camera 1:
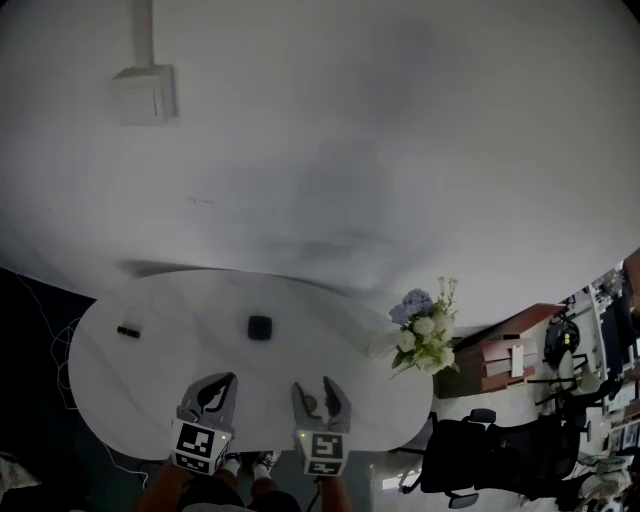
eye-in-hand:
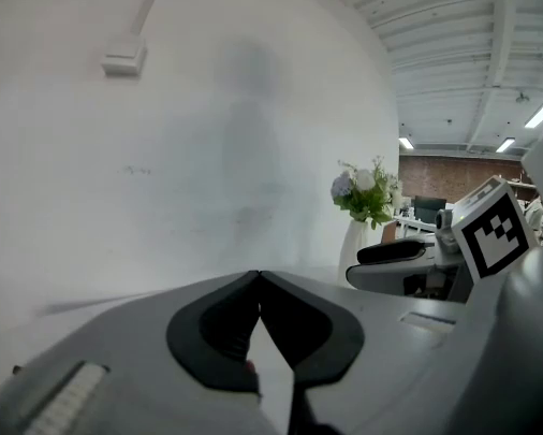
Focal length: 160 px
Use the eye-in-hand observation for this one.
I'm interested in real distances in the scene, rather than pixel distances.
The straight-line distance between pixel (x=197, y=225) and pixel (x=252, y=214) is 16.3 centimeters.
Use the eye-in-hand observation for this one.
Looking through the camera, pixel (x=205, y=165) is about 36.7 centimeters away.
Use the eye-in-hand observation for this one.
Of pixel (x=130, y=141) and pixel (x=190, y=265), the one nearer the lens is pixel (x=130, y=141).
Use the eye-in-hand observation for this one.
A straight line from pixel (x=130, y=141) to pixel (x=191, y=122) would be 14.9 centimeters long.
